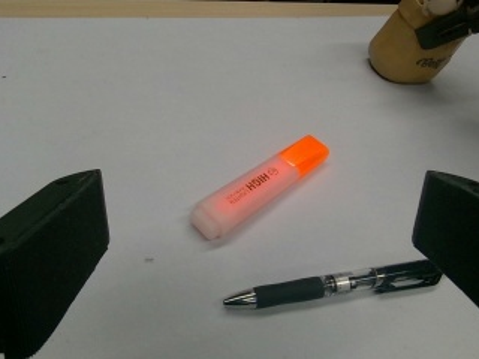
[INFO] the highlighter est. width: 0.023 m
